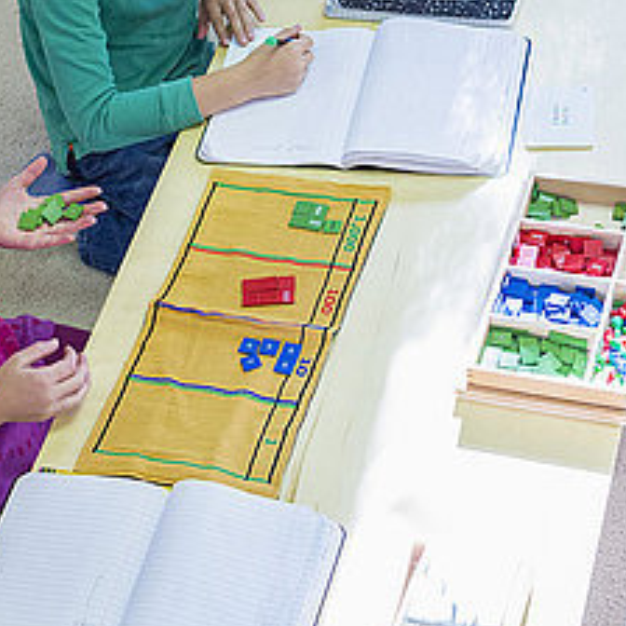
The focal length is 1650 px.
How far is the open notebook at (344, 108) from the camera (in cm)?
186.9
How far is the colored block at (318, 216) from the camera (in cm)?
179.7
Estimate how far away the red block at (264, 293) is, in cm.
173.1
